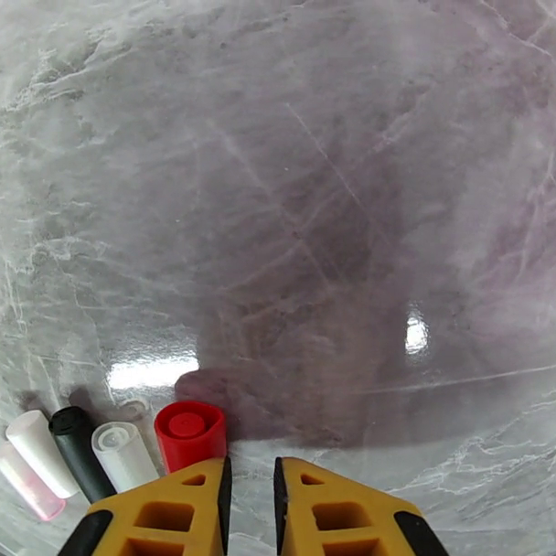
If the white cap at (x=117, y=443) were removed, would the number of items to the left of the gripper, from the camera's view, go down?
Yes.

Suppose a hand presses on the camera-view right side of the white cap at (x=117, y=443) and shoves it sideways; will the white cap at (x=117, y=443) go away from the gripper or toward the gripper?
Away from the gripper.

